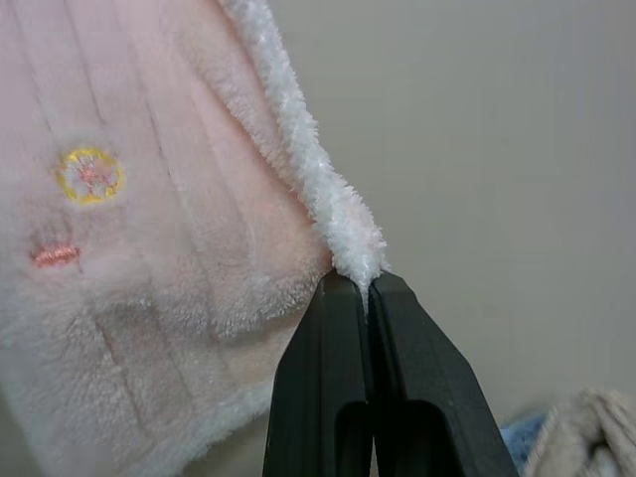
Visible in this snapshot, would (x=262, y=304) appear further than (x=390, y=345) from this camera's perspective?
Yes

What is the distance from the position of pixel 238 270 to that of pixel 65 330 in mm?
43

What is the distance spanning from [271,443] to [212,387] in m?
0.051

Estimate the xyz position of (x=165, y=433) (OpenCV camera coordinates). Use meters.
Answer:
(-0.037, 0.050, 0.099)

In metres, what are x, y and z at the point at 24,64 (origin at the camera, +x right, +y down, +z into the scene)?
(-0.076, -0.046, 0.102)

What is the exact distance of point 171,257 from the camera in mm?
101

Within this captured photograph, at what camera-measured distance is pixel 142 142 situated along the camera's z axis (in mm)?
106

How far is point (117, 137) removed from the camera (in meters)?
0.105

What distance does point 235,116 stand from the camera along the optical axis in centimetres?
10.9

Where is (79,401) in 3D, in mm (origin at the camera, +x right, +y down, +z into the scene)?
(-55, 39, 92)

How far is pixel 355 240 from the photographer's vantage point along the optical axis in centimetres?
9.0

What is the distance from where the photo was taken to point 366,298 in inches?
3.32

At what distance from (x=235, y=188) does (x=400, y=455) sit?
74mm

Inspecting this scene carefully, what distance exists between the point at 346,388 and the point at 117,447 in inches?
2.66

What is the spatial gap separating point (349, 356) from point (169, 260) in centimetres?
5.7

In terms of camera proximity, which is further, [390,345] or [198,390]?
[198,390]

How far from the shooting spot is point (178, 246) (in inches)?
4.02

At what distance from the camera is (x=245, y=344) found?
0.104 metres

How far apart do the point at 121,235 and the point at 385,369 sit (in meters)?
0.074

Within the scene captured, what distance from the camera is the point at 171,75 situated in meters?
0.111
